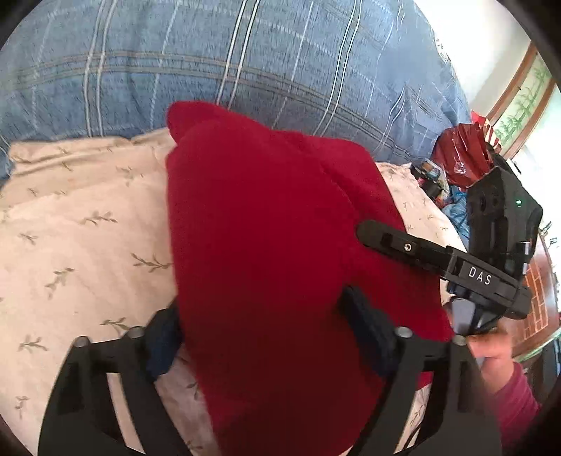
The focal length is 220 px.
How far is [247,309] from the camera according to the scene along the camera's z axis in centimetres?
9.4

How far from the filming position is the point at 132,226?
5.26 inches

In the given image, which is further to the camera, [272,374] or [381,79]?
[381,79]

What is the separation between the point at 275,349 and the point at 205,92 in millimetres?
232

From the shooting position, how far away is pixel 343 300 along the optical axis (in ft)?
0.341

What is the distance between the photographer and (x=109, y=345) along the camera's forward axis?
5.8 cm

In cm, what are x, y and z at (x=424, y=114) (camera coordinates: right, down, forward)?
(38.6, -28.8, 37.8)

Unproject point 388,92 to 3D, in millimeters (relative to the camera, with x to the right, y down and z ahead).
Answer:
(209, -243, 283)

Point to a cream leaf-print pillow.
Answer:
(70,228)

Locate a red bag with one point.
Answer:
[459,154]

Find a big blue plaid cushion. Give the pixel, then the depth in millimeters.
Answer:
[245,63], 182 millimeters

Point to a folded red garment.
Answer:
(263, 228)

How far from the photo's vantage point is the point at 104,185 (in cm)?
14.4

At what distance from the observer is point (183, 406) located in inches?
3.25

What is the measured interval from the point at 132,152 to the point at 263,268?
18.3cm

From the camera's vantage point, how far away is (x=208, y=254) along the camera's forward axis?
10.1 centimetres

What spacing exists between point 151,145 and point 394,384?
0.842ft

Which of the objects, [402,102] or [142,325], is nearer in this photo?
[142,325]

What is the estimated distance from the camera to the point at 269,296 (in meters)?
0.098

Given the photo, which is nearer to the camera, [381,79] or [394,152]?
[381,79]

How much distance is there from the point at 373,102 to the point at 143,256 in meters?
0.385
